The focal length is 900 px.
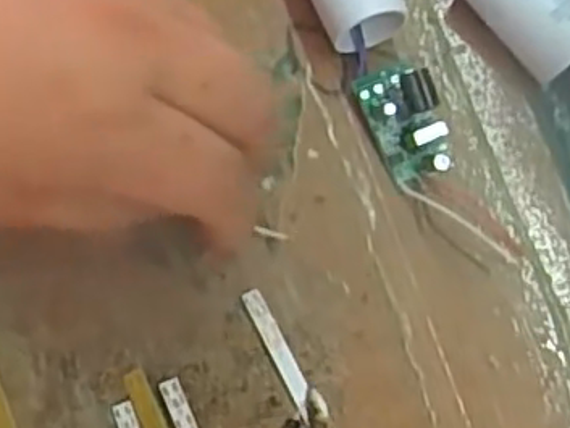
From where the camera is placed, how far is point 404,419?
0.284 metres

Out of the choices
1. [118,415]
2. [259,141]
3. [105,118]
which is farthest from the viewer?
[118,415]

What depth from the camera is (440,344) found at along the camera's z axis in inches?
11.27

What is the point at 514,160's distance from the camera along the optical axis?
295 millimetres

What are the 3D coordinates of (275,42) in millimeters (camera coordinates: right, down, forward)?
(-3, -58, 300)

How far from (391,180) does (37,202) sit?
117 mm

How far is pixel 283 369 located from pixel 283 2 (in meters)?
0.122

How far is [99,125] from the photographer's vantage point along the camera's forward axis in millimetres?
208

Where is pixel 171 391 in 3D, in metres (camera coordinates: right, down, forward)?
(-0.035, 0.054, 0.277)

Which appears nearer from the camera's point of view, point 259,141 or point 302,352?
point 259,141

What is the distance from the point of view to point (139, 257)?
28.8 centimetres

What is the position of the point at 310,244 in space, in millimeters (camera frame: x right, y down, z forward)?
(8, 10, 290)

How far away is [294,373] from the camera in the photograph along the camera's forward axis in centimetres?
28.4

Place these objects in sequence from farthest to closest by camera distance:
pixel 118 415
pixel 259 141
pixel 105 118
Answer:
pixel 118 415
pixel 259 141
pixel 105 118

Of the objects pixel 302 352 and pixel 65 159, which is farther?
pixel 302 352

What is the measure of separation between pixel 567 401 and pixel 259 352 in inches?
3.80

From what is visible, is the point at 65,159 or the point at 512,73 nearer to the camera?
the point at 65,159

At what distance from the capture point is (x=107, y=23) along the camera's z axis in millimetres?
215

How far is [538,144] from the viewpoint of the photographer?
0.298 meters

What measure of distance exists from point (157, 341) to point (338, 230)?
0.223 ft

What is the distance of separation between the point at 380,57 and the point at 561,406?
12.5cm

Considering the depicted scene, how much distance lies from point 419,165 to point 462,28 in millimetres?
51

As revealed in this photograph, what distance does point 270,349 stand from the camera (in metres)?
0.285
